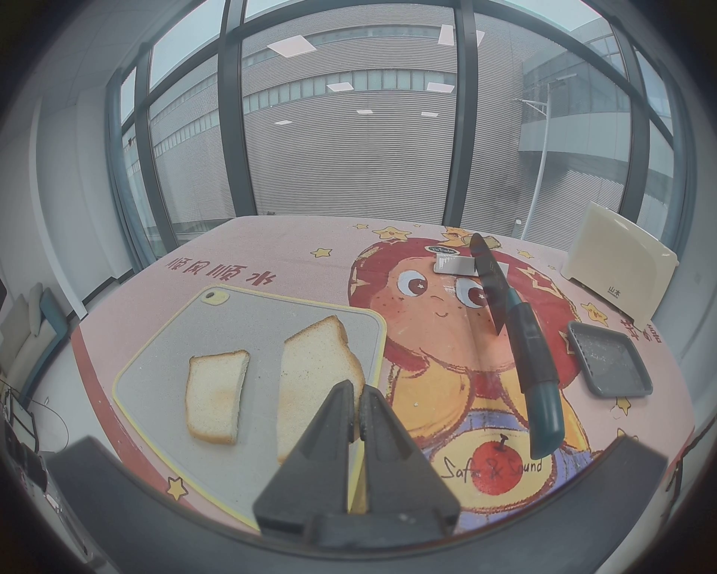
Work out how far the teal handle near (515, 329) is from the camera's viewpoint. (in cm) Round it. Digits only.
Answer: 12
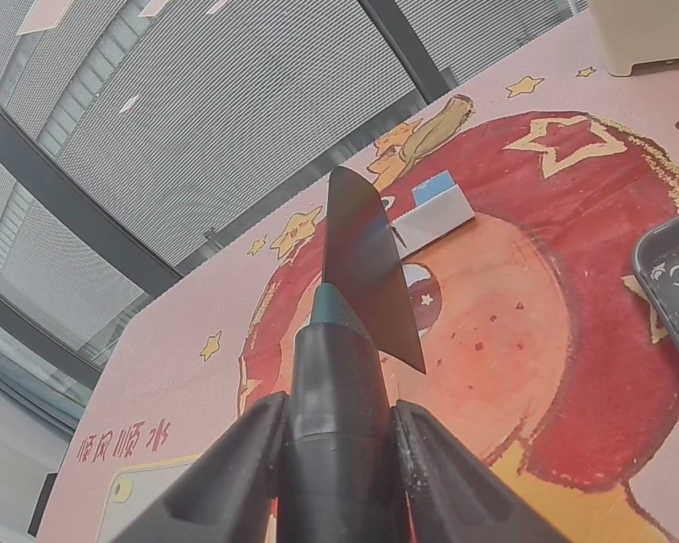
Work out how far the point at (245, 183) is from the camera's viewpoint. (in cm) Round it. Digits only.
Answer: 132
